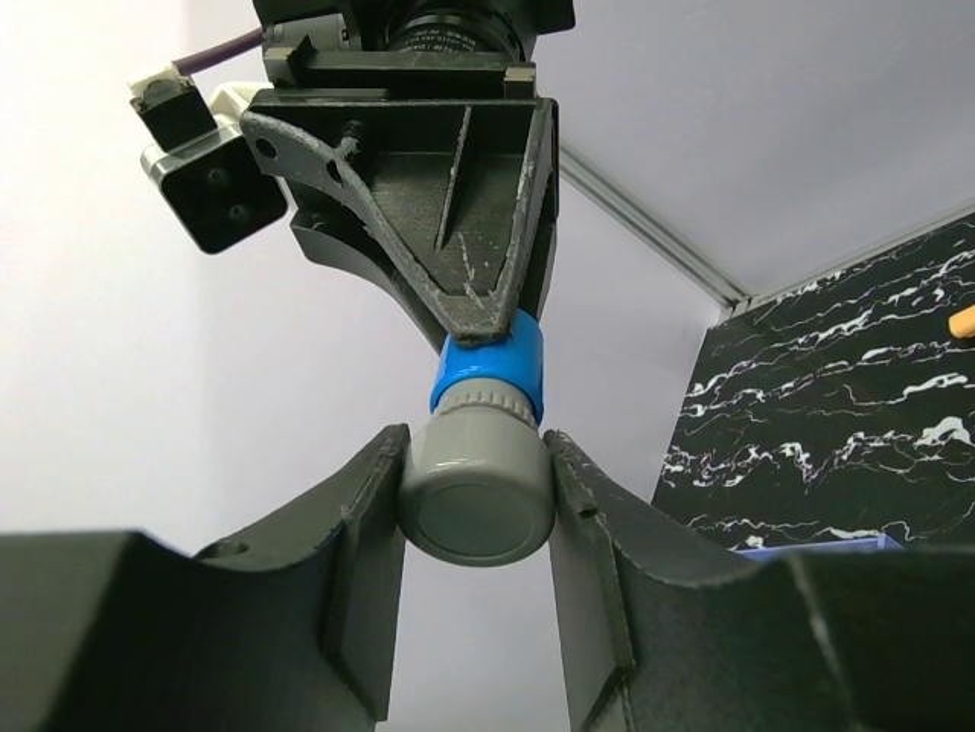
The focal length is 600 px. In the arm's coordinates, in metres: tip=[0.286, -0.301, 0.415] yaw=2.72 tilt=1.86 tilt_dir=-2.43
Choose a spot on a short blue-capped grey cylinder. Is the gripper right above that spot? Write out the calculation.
Short blue-capped grey cylinder: at (476, 488)
Where the gripper would land: right of the picture
Offset right in the picture ≈ 0.007 m (measured in the arm's xy plane; from this camera angle, the point appears left of the landing spot)
Offset up in the picture ≈ -0.035 m
Picture right, in the arm's axes = (cos(yaw), sin(yaw)) = (cos(2.72), sin(2.72)) = (-0.912, 0.409)
Picture up, in the arm's axes = (-sin(yaw), cos(yaw)) = (-0.409, -0.912)
Move = offset right × picture right + offset up × picture up = 0.007 × (-0.912, 0.409) + (-0.035) × (-0.409, -0.912) = (0.008, 0.035) m
New position = tip + move = (0.286, -0.301) + (0.008, 0.035) = (0.294, -0.266) m
Distance to move = √(0.008² + 0.035²) = 0.036 m
Lined up (within 0.02 m)? 0.036 ≥ 0.02, so no
